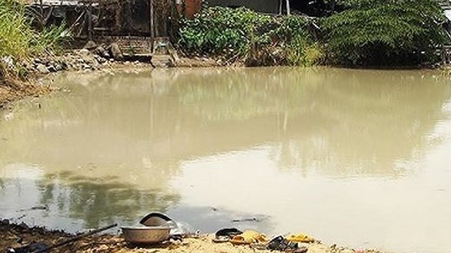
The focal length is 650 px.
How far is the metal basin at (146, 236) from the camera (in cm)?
403.5
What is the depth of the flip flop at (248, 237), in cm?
431.2
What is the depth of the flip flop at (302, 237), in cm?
440.6
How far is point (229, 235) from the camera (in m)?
4.43
